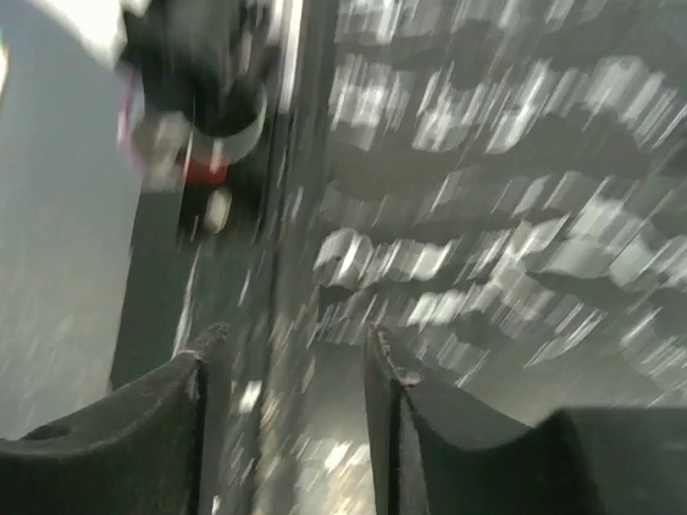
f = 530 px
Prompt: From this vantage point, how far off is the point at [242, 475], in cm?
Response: about 34.4 cm

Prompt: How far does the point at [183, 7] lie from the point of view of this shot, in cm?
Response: about 31.1 cm

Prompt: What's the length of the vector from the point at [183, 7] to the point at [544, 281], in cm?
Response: about 28.1 cm

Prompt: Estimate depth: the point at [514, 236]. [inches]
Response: about 14.5 in

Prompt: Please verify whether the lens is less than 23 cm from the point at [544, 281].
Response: nope

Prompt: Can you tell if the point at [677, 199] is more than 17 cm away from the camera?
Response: yep

